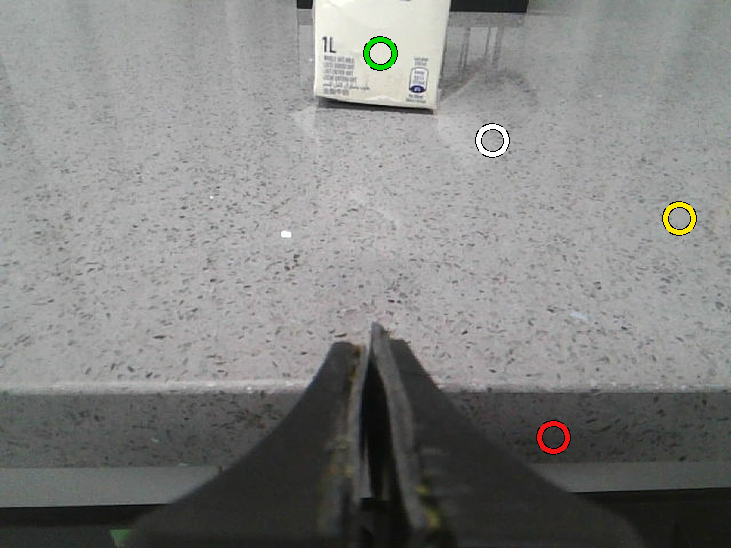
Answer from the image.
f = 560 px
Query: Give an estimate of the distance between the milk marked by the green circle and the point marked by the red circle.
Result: approximately 22.6 centimeters
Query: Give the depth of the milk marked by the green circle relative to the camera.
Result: approximately 31.7 centimeters
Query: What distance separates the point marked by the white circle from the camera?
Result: approximately 30.9 centimeters
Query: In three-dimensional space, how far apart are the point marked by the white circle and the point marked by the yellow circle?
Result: approximately 10.2 centimeters
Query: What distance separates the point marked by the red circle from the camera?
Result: approximately 17.6 centimeters
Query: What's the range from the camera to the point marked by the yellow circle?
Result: approximately 24.8 centimeters
